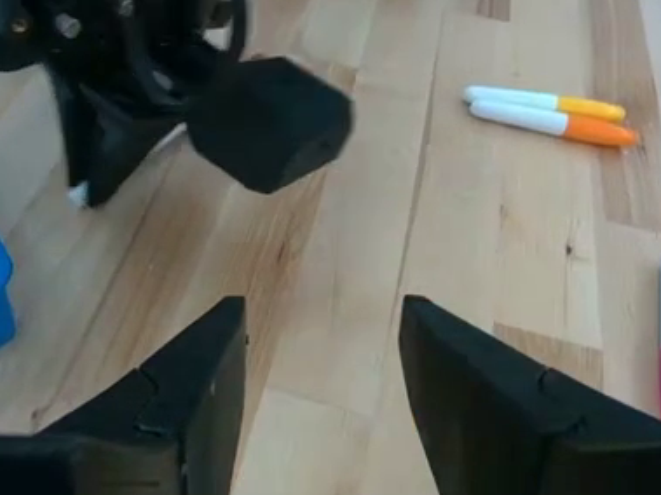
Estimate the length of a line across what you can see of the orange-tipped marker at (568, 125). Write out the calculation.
True size ~ 9.0 cm
Opposite edges: (471, 105), (637, 140)
Apparent size = sqrt((637 - 471)**2 + (140 - 105)**2) = 170 px
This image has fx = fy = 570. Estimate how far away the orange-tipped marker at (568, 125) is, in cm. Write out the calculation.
Depth = focal length * true size / apparent size = 570 * 9.0 / 170 = 30.2 cm
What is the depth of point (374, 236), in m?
0.27
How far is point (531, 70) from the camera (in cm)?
34.3
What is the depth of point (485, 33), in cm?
36.1
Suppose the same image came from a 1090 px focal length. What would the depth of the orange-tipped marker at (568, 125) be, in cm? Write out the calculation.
Depth = focal length * true size / apparent size = 1090 * 9.0 / 170 = 57.7 cm
